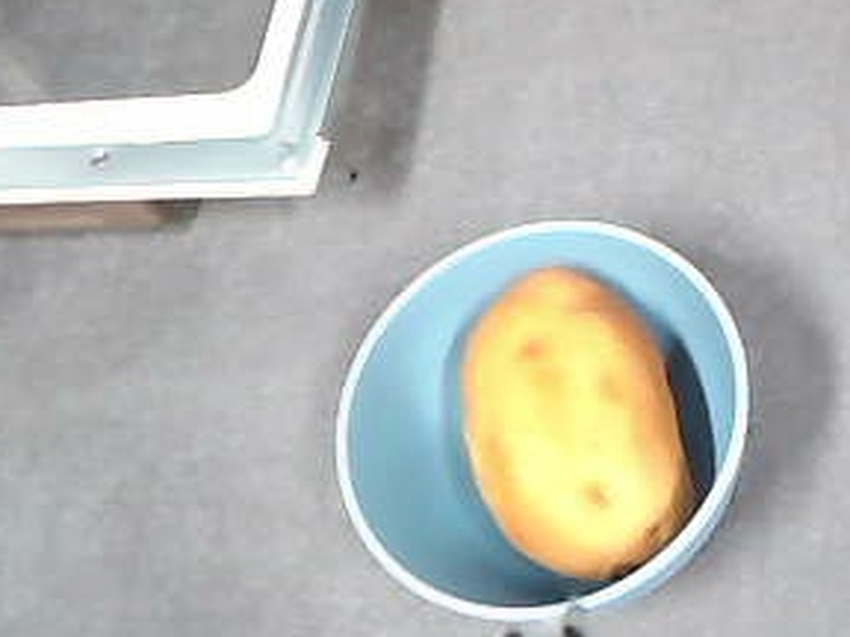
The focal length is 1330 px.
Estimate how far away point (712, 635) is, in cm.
39.1
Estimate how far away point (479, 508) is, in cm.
41.5
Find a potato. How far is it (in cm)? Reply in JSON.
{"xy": [571, 423], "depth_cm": 36.4}
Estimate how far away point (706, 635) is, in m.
0.392
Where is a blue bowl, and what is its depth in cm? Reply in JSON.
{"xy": [405, 482], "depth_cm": 40.0}
